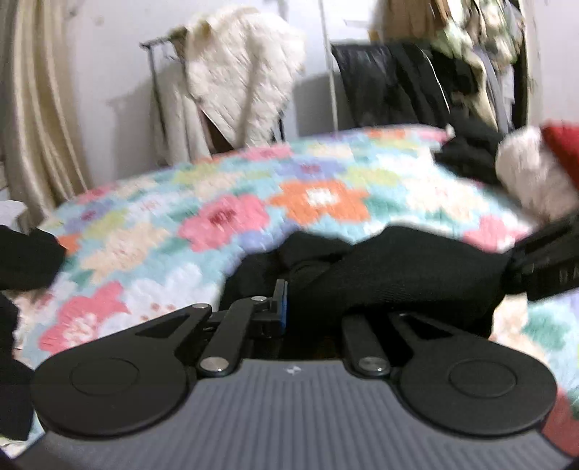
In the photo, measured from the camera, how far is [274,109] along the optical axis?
0.934 meters

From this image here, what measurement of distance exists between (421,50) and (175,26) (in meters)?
1.234

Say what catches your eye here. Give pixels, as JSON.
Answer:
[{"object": "cloth", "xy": [391, 268]}]

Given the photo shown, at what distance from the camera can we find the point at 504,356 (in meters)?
0.051

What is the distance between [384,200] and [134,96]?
129.3 centimetres

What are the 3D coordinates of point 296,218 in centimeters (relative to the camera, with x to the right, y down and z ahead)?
(0.8, -1.3, 40.9)

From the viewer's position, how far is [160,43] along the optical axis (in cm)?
88.7

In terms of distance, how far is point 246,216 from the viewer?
1.406 ft

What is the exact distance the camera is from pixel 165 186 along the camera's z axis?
63.1cm

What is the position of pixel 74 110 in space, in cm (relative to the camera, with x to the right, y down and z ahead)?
(-109.5, -58.7, 93.5)

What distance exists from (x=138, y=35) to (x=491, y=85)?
195.0 centimetres

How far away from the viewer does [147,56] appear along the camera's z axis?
1003 millimetres

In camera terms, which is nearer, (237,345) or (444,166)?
(237,345)

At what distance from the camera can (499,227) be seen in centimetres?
32.8

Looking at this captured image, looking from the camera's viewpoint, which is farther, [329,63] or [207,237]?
[329,63]

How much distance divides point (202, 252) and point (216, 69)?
836 millimetres

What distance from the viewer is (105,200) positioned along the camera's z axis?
63.3 cm

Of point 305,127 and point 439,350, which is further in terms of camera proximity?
point 305,127
